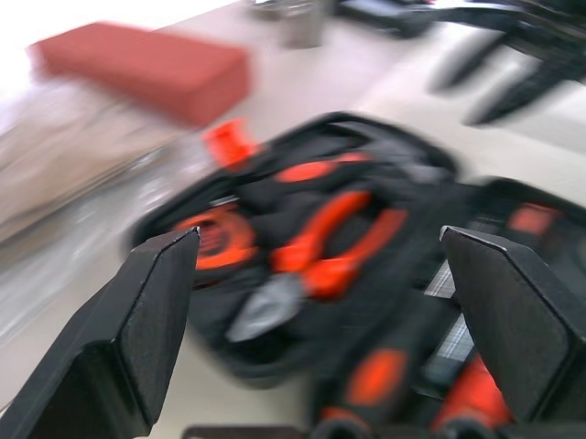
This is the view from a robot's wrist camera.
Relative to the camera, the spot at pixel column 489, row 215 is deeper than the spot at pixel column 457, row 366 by 7.9 cm.
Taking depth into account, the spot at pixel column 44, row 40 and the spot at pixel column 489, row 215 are 51.0 cm apart.
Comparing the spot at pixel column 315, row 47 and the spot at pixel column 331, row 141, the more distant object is the spot at pixel column 315, row 47.
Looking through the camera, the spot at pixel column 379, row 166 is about 27.8 cm away.
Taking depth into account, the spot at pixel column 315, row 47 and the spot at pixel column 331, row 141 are 30.0 cm apart.
